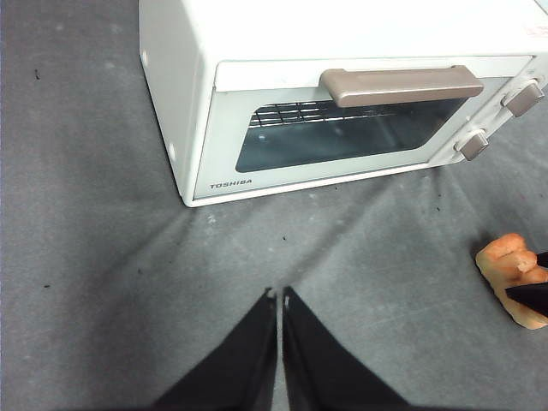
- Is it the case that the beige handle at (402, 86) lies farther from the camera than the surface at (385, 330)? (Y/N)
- N
